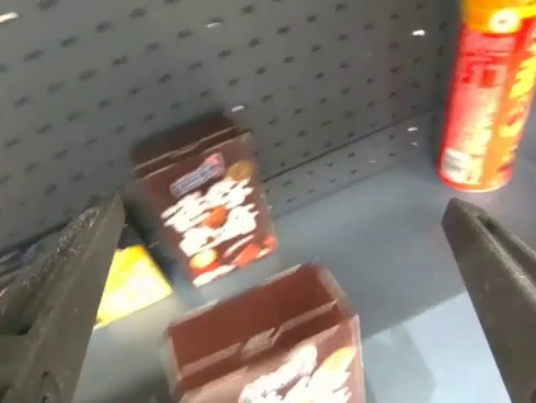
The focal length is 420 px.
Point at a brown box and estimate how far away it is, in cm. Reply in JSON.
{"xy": [194, 165], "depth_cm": 31.9}
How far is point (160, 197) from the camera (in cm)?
32.7
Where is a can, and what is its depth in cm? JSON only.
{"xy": [508, 26], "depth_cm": 30.1}
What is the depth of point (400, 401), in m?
0.304
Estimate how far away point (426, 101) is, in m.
0.421
